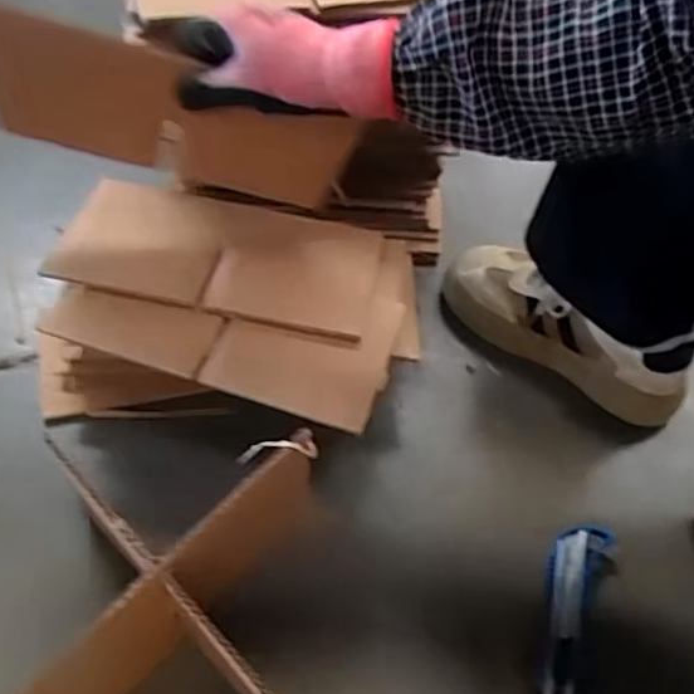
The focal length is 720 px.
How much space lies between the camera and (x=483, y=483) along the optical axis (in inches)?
24.77

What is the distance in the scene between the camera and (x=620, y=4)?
0.366m

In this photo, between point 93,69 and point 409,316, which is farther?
point 409,316

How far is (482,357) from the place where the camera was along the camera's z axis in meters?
0.699

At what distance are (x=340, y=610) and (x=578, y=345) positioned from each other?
31.0 centimetres

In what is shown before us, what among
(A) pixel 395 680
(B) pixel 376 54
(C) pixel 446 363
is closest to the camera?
(B) pixel 376 54

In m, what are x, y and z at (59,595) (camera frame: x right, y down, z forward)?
(-0.220, 0.190, 0.557)

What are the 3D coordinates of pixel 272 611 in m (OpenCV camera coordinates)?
(-0.053, 0.187, 0.512)

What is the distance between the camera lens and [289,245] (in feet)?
1.954

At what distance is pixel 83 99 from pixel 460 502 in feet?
1.396

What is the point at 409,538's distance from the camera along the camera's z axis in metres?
0.583

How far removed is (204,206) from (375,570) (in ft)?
1.092

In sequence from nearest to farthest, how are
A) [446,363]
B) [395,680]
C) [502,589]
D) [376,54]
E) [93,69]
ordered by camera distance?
[376,54], [93,69], [395,680], [502,589], [446,363]

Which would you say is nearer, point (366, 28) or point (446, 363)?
point (366, 28)

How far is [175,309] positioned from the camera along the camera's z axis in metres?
0.558

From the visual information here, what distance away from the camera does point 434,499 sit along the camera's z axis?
61.4cm

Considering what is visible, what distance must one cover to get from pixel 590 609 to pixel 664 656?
5.9cm

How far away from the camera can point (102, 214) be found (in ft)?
1.952

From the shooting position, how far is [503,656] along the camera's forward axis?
0.539 m

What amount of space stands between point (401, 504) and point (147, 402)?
239mm

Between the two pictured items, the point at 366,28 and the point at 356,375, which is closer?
the point at 366,28

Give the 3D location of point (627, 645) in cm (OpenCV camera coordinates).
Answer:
(20.8, 22.0, 53.4)

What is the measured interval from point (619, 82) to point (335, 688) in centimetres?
42.5
